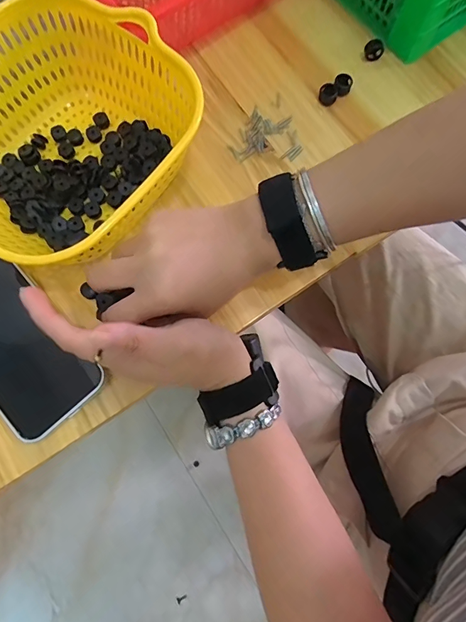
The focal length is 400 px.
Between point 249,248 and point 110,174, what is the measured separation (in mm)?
166

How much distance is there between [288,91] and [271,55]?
0.045 m

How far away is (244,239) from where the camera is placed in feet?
0.851

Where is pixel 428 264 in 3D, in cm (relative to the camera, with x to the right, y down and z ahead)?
(23.6, -5.6, 48.2)

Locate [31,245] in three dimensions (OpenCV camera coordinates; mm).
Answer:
(-161, -52, 317)

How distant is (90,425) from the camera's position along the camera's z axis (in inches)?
12.32

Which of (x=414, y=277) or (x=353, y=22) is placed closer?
(x=353, y=22)

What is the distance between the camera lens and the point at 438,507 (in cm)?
31.5

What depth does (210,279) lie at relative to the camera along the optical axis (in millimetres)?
259

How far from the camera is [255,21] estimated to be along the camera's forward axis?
40.3 cm

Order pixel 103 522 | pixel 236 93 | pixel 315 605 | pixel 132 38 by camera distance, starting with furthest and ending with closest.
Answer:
pixel 103 522
pixel 236 93
pixel 132 38
pixel 315 605

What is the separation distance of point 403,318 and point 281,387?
0.174 meters

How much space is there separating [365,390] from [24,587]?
0.964 metres

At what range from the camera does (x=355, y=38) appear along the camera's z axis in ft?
1.284

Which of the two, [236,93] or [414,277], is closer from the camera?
[236,93]

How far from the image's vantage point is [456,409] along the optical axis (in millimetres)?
386

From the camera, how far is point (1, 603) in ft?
3.068

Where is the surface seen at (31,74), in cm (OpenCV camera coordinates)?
(-17.5, -20.6, 34.6)

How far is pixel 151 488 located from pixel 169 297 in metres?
0.877

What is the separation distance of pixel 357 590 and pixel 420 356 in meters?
0.273

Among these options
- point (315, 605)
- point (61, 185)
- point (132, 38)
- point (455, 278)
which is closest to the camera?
point (315, 605)

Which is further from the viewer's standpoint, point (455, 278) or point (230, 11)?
point (455, 278)

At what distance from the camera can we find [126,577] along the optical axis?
3.120 ft
